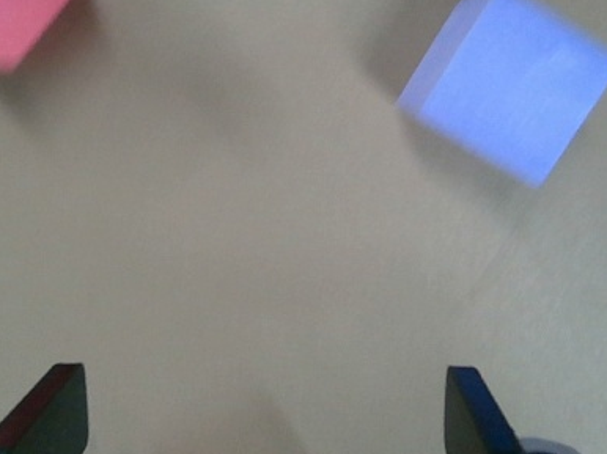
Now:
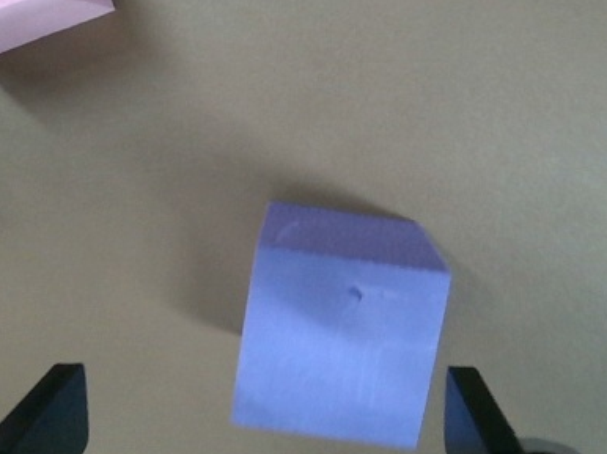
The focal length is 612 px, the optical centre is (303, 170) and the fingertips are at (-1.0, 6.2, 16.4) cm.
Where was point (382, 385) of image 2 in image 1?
[535, 131]
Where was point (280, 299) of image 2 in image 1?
[496, 35]
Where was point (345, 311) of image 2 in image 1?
[535, 65]
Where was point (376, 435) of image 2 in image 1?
[515, 167]
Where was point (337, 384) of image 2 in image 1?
[505, 117]
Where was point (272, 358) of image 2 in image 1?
[472, 72]
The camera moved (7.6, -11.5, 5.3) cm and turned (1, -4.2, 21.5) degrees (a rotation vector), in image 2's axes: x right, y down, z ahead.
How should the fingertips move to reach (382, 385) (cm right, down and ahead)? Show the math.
Same point in image 1: (535, 131)
Lens distortion: small
Corrected for the turn = (535, 131) rotated by (-1, 4.2, -21.5) degrees = (557, 47)
Shift in y = 47 - 385 = -338 px
Pixels from centre = 47 - 170 = -123 px
Depth = (focal length * move down - pixels from centre * move ahead) / shift = (612 * (-11.5) - (-123) * 5.3) / (-338) = (-7038 - (-651.9)) / (-338) = -6386.1 / (-338) = 18.9 cm
Right of the camera = (x - centre x) * depth / focal length = (382 - 303) * 18.9 / 612 = 2.4 cm
Down from the camera = (y - centre y) * depth / focal length = (385 - 170) * 18.9 / 612 = 6.6 cm
Offset = (right, down, depth) - fingertips = (2.4, 6.6, 18.9) - (-1.0, 6.2, 16.4) = (3.4, 0.4, 2.5) cm
Between the fingers? no
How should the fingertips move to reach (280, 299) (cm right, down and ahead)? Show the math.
Same point in image 1: (496, 35)
Lens distortion: small
Corrected for the turn = (496, 35) rotated by (-1, 4.2, -21.5) degrees = (482, -28)
Shift in y = -28 - 299 = -327 px
Pixels from centre = -28 - 170 = -198 px
Depth = (focal length * move down - pixels from centre * move ahead) / shift = (612 * (-11.5) - (-198) * 5.3) / (-327) = (-7038 - (-1049.4)) / (-327) = -5988.6 / (-327) = 18.3 cm
Right of the camera = (x - centre x) * depth / focal length = (280 - 303) * 18.3 / 612 = -0.7 cm
Down from the camera = (y - centre y) * depth / focal length = (299 - 170) * 18.3 / 612 = 3.9 cm
Offset = (right, down, depth) - fingertips = (-0.7, 3.9, 18.3) - (-1.0, 6.2, 16.4) = (0.3, -2.3, 1.9) cm
Between the fingers? no
